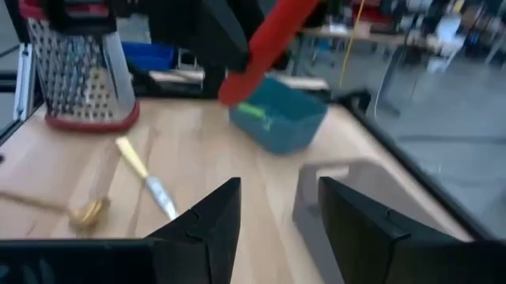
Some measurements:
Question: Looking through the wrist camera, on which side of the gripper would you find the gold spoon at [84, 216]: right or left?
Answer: left

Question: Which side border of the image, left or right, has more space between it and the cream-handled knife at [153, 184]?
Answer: right

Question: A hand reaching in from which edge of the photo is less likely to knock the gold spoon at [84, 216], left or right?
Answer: right

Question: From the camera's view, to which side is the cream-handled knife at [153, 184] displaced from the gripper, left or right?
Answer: left

